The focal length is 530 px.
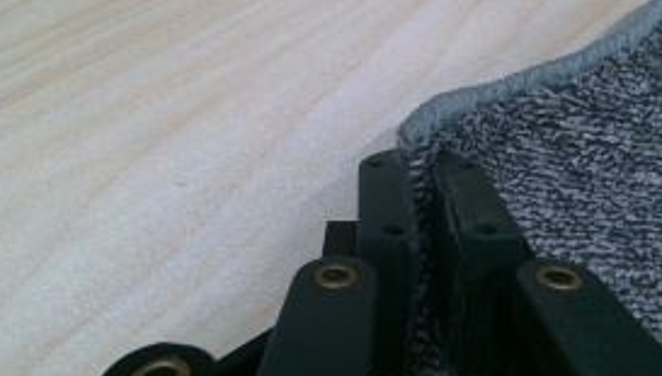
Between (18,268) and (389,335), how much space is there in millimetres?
82

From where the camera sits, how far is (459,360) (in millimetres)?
78

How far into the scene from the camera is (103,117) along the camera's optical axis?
0.127 meters

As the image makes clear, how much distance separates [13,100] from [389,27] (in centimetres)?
9.4

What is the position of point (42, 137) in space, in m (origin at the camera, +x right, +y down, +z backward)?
(-0.067, -0.012, -0.126)

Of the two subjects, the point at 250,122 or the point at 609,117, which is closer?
the point at 609,117

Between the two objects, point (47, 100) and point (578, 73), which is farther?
point (47, 100)

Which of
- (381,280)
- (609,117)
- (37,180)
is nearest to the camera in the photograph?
(381,280)

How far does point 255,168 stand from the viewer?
0.397 ft

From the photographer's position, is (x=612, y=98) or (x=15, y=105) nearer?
(x=612, y=98)

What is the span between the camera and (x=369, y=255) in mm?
77

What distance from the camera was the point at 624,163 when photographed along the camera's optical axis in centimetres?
9.6

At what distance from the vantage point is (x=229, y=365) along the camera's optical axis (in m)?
0.067

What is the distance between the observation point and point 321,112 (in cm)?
12.6

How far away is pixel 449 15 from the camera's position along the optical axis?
0.136 m

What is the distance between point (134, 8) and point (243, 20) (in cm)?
2.9

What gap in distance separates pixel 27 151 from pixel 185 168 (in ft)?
0.121

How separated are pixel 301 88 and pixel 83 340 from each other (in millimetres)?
72

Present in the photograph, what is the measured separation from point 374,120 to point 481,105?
29 millimetres

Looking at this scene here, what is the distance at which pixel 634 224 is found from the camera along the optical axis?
0.302 ft

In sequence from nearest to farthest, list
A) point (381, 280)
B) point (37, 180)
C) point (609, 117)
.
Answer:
point (381, 280) → point (609, 117) → point (37, 180)

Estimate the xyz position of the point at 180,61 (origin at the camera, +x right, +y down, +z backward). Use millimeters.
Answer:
(-37, -32, -133)

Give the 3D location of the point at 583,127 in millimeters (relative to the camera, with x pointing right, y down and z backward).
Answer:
(50, -12, -100)
